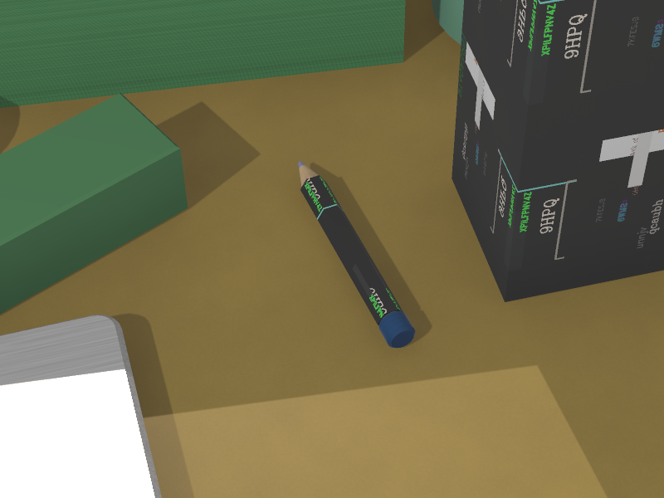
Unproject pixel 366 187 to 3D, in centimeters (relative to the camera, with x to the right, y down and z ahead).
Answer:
(1.3, -2.3, 53.4)

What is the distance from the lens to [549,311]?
0.493 metres

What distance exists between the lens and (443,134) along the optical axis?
0.553 m

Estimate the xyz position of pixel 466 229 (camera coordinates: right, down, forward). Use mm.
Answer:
(49, -7, 519)

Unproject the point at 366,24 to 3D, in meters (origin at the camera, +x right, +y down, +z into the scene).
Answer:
(0.013, -0.088, 0.563)

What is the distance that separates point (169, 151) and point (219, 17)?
0.241ft

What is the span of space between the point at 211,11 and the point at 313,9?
0.129 ft

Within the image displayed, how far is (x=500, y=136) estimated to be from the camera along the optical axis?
1.515 ft

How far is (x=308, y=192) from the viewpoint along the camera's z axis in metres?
0.522

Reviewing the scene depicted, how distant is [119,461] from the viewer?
44.0cm

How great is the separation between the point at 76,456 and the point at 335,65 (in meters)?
0.208

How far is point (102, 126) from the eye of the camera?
510 mm

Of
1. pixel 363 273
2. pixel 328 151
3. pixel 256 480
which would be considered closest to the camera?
pixel 256 480

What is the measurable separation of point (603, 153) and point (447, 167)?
0.322ft

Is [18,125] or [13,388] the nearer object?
[13,388]

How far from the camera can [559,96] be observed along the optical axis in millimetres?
428

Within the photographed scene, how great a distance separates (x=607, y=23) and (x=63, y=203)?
0.191 meters

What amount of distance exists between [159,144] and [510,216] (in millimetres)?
126

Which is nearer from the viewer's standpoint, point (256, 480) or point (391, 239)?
point (256, 480)

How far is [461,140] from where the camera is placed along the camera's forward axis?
51.2 cm

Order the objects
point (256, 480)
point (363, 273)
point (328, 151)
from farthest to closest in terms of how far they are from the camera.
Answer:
point (328, 151)
point (363, 273)
point (256, 480)

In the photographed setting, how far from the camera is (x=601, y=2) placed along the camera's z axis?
0.405 metres

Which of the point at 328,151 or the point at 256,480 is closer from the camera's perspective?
the point at 256,480
